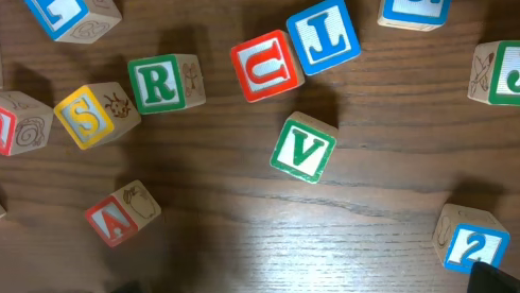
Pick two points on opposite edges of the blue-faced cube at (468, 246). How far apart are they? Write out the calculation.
Actual span ≈ 3.9 cm
Edge pixels: (462, 271), (478, 210)
Apparent span = √((478 − 462)² + (271 − 210)²) = 63 px
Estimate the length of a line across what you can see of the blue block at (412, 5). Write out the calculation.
Actual span ≈ 3.1 cm
Edge pixels: (382, 5), (449, 5)
Apparent span = 449 − 382 = 67 px
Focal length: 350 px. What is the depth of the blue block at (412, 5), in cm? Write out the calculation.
Distance = focal length × actual span ÷ apparent span = 350 × 3.1 ÷ 67 = 16.2 cm
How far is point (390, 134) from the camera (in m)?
0.212
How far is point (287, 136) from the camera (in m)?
0.190
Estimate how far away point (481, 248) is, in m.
0.194
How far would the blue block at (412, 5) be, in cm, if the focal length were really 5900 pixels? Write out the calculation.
Distance = focal length × actual span ÷ apparent span = 5900 × 3.1 ÷ 67 = 273.0 cm
